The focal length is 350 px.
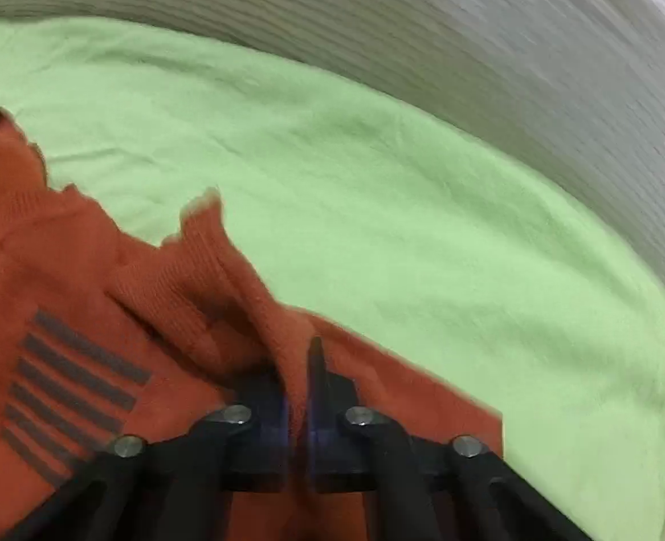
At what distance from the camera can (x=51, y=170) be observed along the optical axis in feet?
0.530

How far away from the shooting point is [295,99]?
214 mm

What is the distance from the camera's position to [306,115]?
21.6cm

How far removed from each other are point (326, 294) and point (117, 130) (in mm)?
174

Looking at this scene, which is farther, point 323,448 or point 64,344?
point 64,344

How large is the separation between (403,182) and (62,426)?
0.231 meters

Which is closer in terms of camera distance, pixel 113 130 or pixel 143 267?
pixel 143 267

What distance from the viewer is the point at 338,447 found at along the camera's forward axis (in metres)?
0.075

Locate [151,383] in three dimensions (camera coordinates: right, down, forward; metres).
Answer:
(-0.071, 0.046, 0.120)

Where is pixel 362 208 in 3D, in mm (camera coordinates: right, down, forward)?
(18, -37, 206)

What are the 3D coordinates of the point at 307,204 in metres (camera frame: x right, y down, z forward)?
(-0.014, -0.038, 0.197)

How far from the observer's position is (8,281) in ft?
0.370

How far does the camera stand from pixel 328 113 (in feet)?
0.710

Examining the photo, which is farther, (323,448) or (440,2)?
(440,2)

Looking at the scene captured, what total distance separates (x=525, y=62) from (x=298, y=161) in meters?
0.168

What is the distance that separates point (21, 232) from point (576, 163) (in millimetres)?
369

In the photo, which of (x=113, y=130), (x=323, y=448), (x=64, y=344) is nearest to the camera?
(x=323, y=448)

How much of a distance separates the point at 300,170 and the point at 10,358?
0.632 feet

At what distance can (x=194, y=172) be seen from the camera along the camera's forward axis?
7.42 inches

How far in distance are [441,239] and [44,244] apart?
0.227 metres

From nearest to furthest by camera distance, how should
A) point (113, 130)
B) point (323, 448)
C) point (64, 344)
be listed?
point (323, 448) < point (64, 344) < point (113, 130)

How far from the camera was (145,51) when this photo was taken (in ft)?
0.660

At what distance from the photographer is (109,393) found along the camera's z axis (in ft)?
0.369
